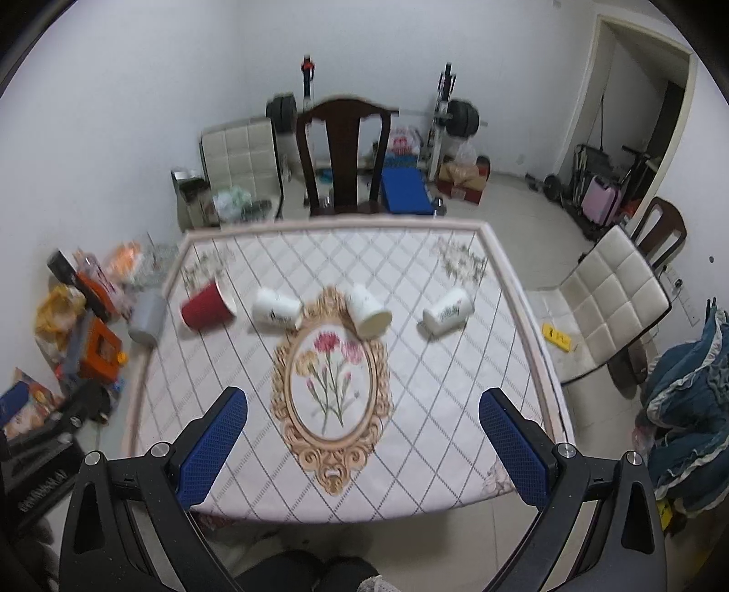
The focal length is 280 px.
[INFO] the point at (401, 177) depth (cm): 180.7
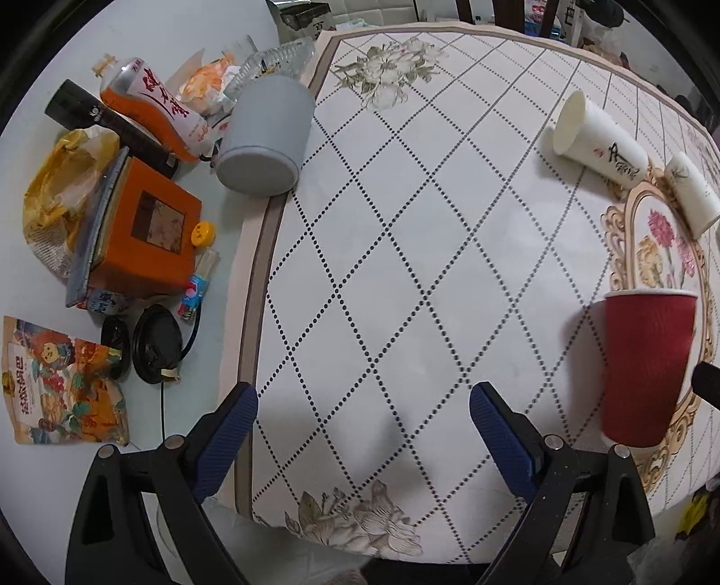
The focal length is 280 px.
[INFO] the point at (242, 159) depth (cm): 18.7
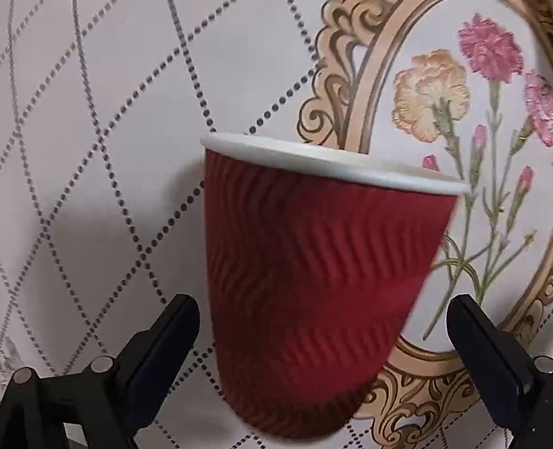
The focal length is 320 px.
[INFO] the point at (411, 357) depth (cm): 16.7
